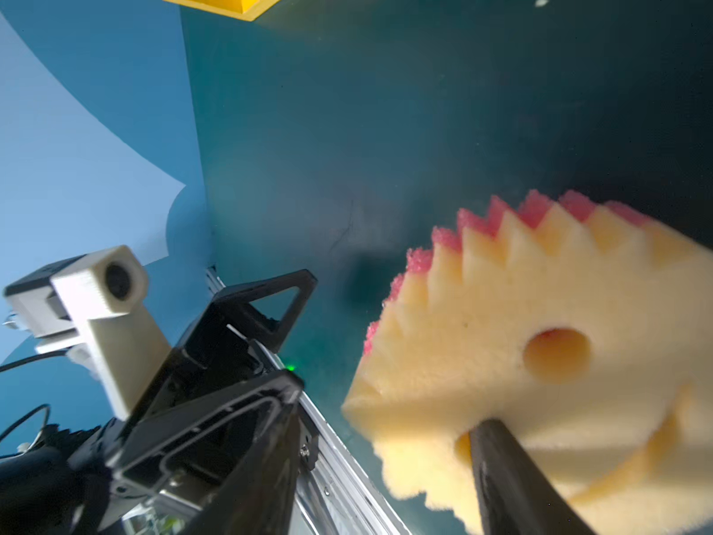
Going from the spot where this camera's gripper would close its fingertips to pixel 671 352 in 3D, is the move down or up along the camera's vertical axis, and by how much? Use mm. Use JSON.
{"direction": "up", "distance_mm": 25}

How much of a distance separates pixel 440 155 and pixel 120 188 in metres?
0.560

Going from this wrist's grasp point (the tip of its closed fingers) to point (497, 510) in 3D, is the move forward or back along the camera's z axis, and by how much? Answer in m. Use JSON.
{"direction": "back", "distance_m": 0.021}

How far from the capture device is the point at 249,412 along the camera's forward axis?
16.5cm

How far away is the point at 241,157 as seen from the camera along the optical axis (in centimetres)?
36.5

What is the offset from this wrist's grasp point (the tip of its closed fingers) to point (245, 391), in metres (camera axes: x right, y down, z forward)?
(-0.057, 0.010, 0.050)

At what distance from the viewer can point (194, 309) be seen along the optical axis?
67.0cm

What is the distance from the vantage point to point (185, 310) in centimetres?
65.9

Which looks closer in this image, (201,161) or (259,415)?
(259,415)

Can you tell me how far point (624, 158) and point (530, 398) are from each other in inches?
3.36

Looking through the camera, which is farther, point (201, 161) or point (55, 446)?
point (201, 161)

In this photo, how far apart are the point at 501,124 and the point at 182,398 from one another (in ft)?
0.710

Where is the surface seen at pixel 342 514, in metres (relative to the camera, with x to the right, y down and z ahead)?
(-0.014, 0.262, 0.364)

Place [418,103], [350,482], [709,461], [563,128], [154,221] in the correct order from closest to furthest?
[709,461], [563,128], [418,103], [350,482], [154,221]

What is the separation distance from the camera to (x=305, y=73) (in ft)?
0.740

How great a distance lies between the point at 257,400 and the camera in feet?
0.491

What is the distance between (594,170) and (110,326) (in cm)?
23.7

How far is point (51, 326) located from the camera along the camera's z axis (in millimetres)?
169

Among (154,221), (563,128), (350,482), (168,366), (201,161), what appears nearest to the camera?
(563,128)

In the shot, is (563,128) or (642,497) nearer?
(642,497)

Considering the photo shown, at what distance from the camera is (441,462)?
94 millimetres

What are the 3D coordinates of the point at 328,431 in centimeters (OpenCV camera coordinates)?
(-2.9, 17.0, 35.1)

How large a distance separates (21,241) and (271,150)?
1.429 ft

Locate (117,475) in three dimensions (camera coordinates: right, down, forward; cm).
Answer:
(-10.0, 8.1, 14.1)

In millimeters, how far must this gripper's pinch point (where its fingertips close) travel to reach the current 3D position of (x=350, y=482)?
295

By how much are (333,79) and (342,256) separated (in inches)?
4.82

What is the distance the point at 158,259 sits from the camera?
58.8cm
